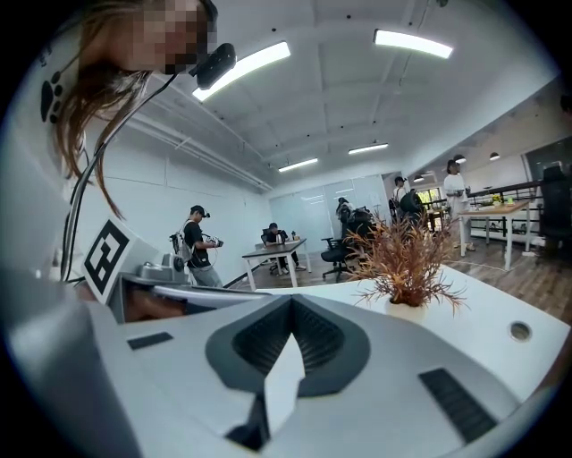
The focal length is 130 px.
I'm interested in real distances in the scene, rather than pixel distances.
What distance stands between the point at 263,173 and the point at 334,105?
330.0 cm

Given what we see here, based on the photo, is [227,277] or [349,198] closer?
[227,277]

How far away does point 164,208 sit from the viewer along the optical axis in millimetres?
1751

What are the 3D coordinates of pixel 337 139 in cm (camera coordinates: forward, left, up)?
(357.1, -148.3, 269.4)

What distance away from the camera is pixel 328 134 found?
3.56 metres

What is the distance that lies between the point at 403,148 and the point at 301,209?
4375 mm

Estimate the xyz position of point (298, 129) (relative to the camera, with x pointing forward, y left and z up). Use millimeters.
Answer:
(3305, -284, 2754)

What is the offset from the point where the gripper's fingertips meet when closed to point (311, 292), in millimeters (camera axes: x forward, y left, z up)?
(458, -108, -237)

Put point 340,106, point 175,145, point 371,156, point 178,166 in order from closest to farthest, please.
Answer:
1. point 175,145
2. point 178,166
3. point 340,106
4. point 371,156

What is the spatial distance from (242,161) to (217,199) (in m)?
1.61

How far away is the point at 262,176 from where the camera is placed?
480.6cm

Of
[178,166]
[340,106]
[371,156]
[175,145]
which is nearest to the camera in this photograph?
[175,145]

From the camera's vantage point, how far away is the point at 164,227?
1721 millimetres

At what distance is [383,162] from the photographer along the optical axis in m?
4.09

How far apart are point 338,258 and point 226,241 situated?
2.50 meters

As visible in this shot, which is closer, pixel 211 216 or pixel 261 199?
pixel 211 216

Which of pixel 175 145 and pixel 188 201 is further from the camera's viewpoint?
pixel 188 201

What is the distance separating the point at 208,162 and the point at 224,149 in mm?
911

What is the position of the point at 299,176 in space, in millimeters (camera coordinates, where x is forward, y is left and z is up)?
(4916, -416, 1914)

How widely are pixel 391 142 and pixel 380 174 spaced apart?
143.3 centimetres

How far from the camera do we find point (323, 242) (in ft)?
15.43

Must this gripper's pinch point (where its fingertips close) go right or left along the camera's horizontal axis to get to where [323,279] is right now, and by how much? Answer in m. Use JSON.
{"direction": "right", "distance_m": 0.634}

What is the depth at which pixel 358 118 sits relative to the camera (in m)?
2.98

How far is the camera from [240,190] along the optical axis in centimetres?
390.2

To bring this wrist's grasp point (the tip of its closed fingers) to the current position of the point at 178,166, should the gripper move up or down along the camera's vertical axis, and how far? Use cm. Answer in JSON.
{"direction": "up", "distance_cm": 120.2}

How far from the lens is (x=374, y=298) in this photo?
41.2 centimetres

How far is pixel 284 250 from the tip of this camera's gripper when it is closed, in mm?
1782
